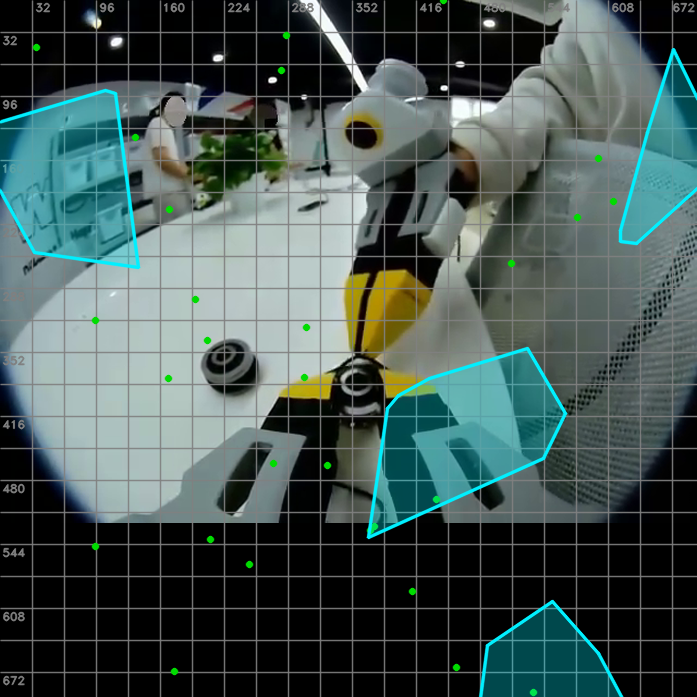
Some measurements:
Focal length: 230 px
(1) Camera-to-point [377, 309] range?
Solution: Approximately 11.6 cm.
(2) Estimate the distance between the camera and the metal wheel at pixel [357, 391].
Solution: Roughly 11.4 cm.
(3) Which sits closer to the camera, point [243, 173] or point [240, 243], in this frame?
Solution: Point [240, 243] is closest.
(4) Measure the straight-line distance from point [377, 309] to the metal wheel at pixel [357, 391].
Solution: Approximately 4.7 cm.
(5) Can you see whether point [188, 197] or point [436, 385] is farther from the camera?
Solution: Point [188, 197] is the farther one.
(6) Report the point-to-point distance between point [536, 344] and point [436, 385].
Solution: It's about 10.1 cm.
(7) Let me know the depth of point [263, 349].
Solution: Estimated at 17.0 cm.
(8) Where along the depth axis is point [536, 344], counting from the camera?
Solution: 14.3 cm, roughly.
